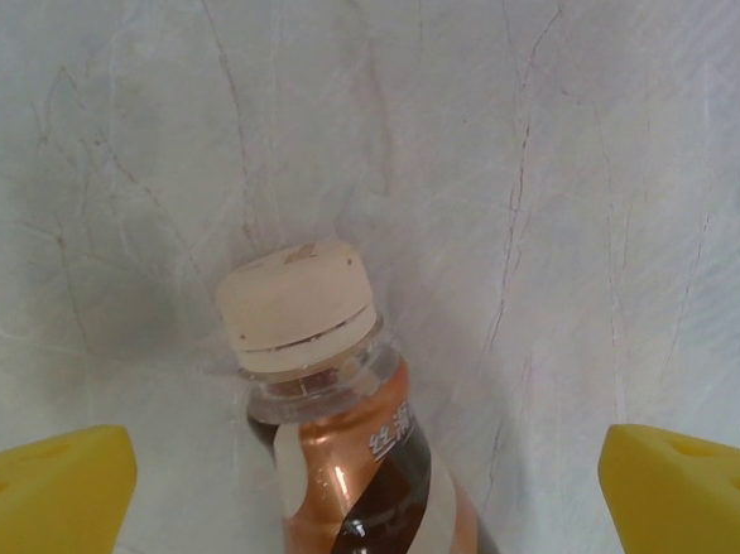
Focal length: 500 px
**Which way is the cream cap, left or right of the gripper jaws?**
left

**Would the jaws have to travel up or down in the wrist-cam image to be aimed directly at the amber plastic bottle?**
down

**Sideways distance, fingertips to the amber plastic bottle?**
right 1 mm

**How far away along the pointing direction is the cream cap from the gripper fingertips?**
about 12 mm

